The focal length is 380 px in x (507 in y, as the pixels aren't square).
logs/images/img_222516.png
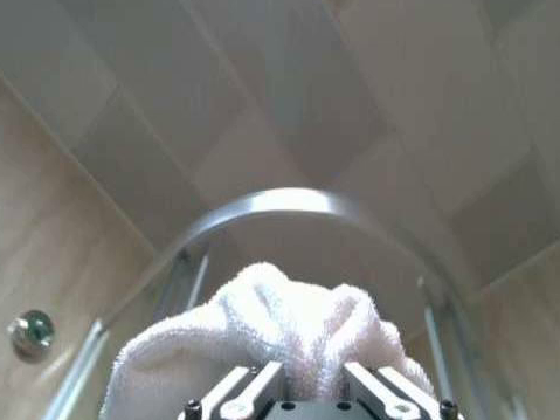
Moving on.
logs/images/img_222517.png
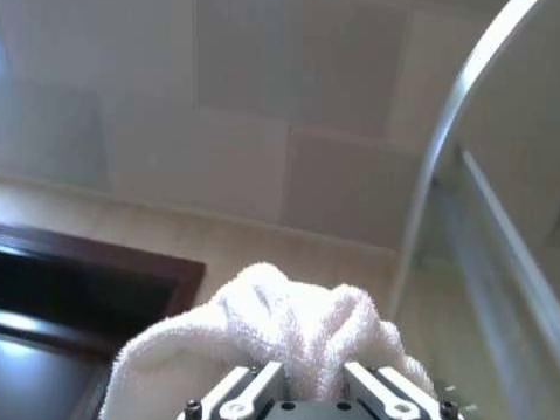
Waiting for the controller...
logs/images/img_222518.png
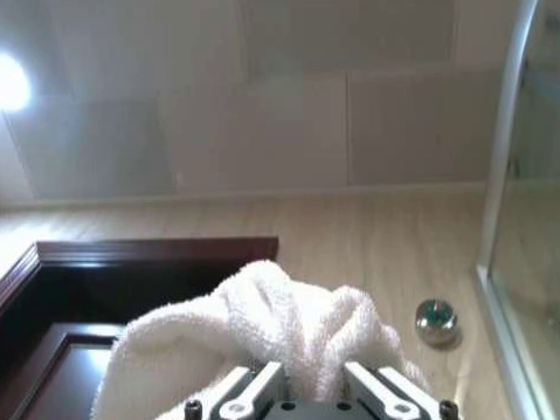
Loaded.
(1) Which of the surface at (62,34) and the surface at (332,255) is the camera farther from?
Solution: surface at (62,34)
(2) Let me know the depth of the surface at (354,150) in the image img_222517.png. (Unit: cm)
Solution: 123.9
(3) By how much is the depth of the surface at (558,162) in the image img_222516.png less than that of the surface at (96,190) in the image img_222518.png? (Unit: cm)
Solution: 36.4
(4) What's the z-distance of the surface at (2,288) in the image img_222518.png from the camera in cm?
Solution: 111.2
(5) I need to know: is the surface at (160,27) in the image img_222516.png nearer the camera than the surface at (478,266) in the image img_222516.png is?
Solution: Yes.
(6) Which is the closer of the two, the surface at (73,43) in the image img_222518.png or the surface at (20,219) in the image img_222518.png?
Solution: surface at (73,43) in the image img_222518.png
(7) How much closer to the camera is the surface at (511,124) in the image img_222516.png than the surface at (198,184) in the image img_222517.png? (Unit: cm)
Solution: 28.4
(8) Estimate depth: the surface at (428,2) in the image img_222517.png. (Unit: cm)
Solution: 104.9
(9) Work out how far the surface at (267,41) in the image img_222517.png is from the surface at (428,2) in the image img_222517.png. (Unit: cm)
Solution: 45.7
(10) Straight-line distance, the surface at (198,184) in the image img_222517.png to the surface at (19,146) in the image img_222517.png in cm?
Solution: 64.3
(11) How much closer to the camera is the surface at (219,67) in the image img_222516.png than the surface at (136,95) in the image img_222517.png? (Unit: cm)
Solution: 18.6
